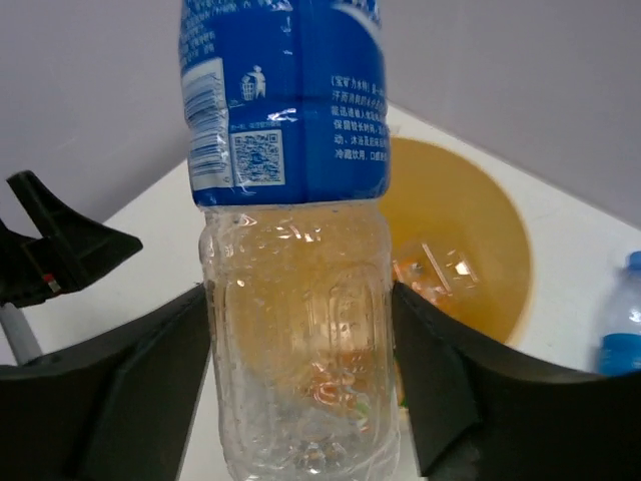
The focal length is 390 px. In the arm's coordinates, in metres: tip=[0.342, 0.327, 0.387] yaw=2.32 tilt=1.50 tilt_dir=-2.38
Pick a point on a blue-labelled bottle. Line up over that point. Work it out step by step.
Blue-labelled bottle: at (283, 77)
Where the gripper would land: (304, 290)
Offset right in the picture ~ 0.010 m (measured in the arm's xy plane; from this camera angle, the point appears left of the landing spot)
Offset up in the picture ~ 0.019 m
Picture right, in the arm's axes = (cos(yaw), sin(yaw)) = (cos(2.32), sin(2.32)) = (-0.681, 0.732)
Picture up, in the arm's axes = (-sin(yaw), cos(yaw)) = (-0.732, -0.681)
Move = offset right * picture right + offset up * picture up = 0.010 * (-0.681, 0.732) + 0.019 * (-0.732, -0.681) = (-0.021, -0.006) m
Goal = tip + move = (0.342, 0.327) + (-0.021, -0.006) = (0.321, 0.321) m
Length of the move = sqrt((-0.021)**2 + (-0.006)**2) = 0.022 m
Lined up before the move (within 0.02 m)? 0.022 >= 0.02, so no
